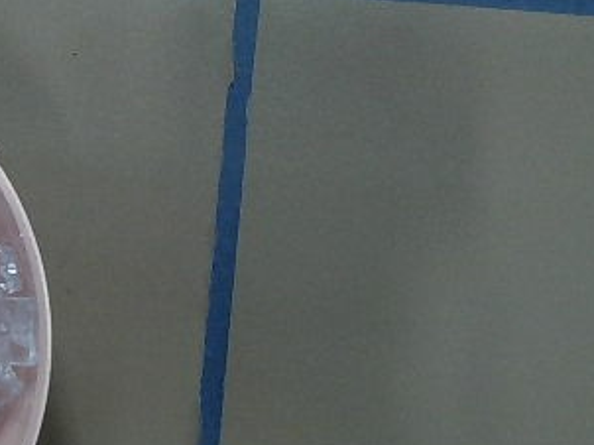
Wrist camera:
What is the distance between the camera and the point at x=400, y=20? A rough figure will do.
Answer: 40 cm
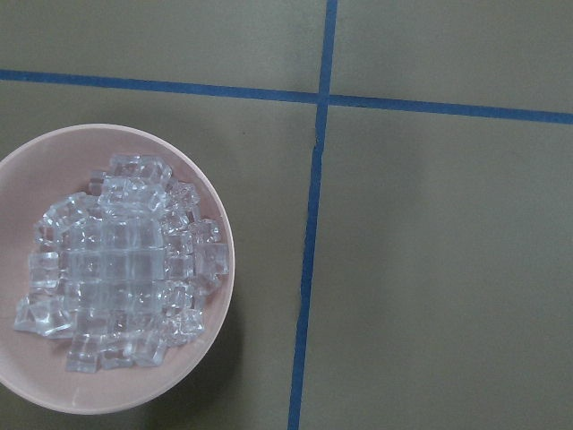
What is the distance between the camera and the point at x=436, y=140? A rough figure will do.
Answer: 39 cm
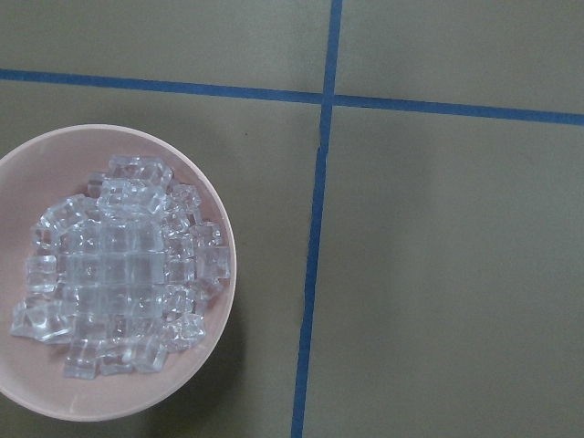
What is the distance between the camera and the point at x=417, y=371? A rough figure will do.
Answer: 37 cm
